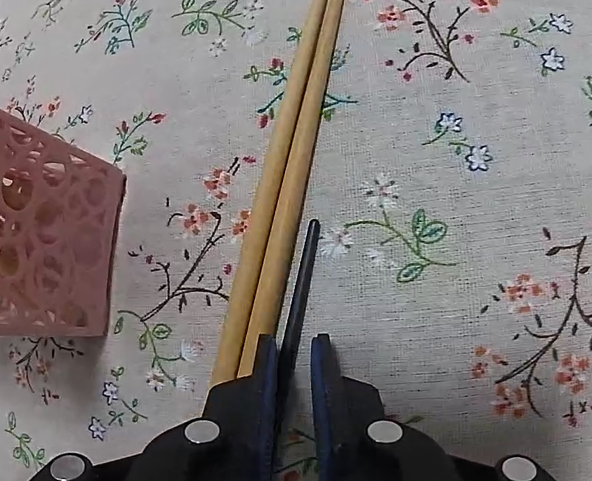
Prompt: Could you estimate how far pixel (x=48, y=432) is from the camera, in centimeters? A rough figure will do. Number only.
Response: 15

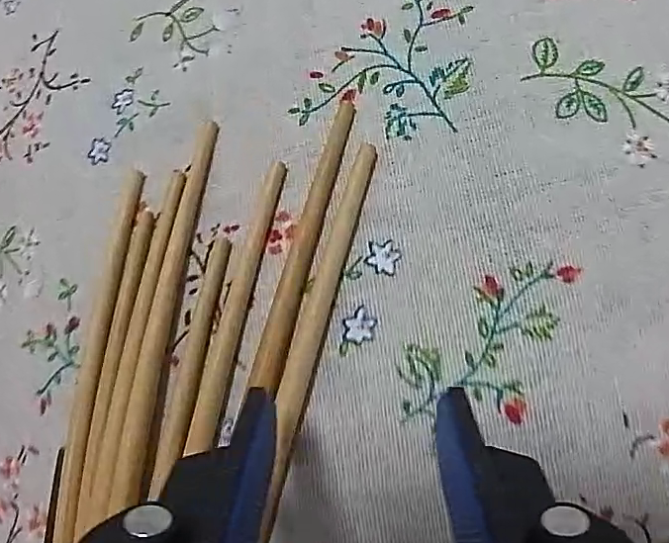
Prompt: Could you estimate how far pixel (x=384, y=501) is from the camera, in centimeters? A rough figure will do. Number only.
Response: 14

